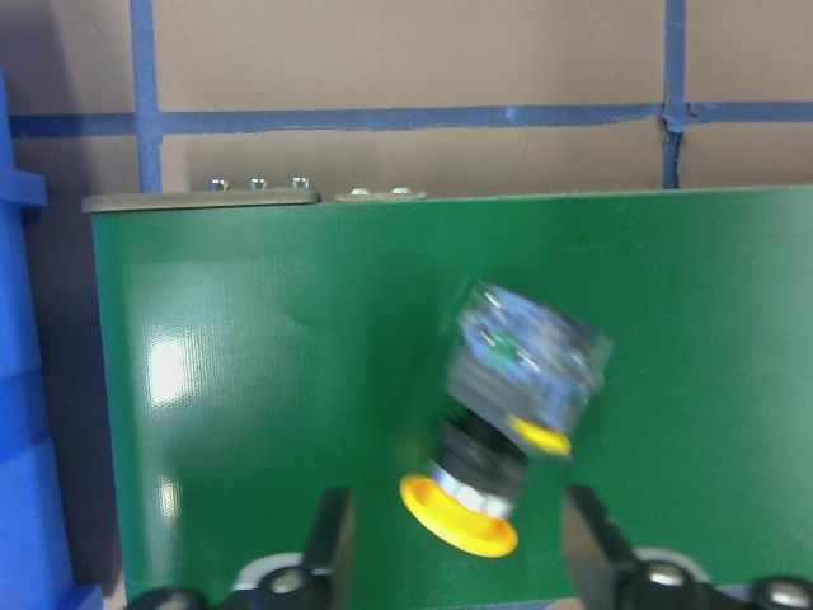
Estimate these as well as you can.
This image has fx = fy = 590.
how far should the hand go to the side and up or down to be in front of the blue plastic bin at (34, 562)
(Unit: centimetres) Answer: 17.0 centimetres left, then 5.9 centimetres down
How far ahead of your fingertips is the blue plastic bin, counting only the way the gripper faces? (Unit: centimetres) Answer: 7.8 centimetres
